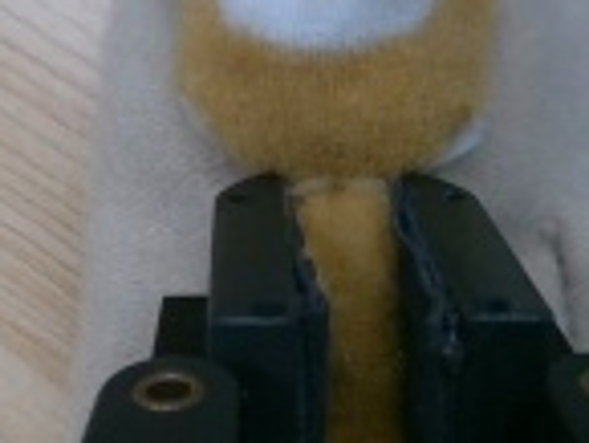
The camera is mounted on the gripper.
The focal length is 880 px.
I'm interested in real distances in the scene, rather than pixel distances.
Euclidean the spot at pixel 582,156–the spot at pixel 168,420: 9 centimeters
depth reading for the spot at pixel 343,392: 10 centimeters
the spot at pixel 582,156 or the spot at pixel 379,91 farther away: the spot at pixel 582,156
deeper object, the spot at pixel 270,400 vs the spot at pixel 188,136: the spot at pixel 188,136
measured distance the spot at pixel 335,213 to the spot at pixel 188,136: 3 centimeters
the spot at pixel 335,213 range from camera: 10 centimeters
